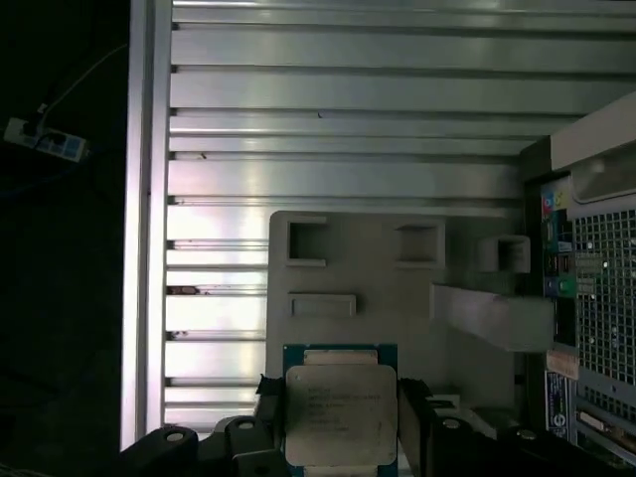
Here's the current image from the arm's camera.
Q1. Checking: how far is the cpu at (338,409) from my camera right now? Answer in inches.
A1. That's 5.8in.

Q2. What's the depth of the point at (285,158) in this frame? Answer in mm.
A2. It's 352mm away.

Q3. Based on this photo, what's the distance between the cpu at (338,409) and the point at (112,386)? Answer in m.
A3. My estimate is 1.174m.

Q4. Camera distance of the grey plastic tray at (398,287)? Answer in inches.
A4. The depth is 13.4in.

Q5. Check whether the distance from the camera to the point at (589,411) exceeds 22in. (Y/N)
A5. N

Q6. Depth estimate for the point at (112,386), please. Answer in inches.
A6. Close to 43.6in.

